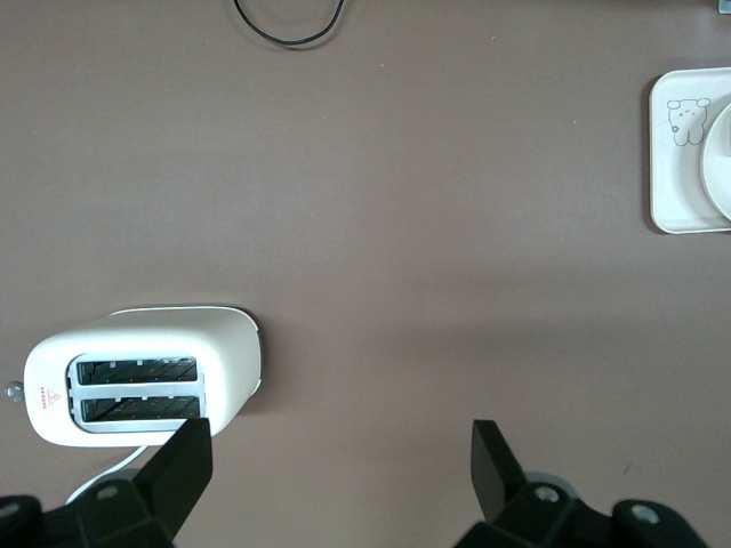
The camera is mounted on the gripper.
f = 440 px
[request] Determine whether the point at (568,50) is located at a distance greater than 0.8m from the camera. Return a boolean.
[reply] False
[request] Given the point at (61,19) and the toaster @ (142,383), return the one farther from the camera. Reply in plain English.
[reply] Of the pair the point at (61,19) and the toaster @ (142,383), the one farther out is the point at (61,19).
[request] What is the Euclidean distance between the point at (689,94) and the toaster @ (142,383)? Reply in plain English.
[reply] Taking depth into account, the point at (689,94) and the toaster @ (142,383) are 0.794m apart.
